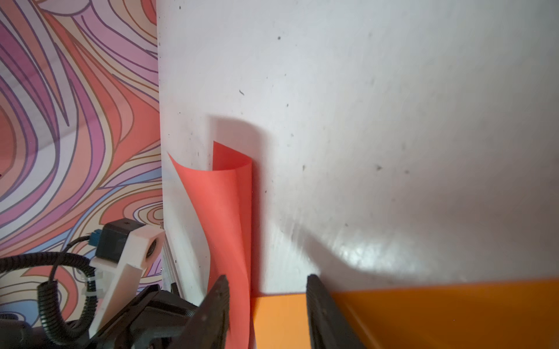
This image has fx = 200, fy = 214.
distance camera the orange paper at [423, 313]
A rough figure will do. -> I'd say 62 mm.
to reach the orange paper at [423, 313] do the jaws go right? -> yes
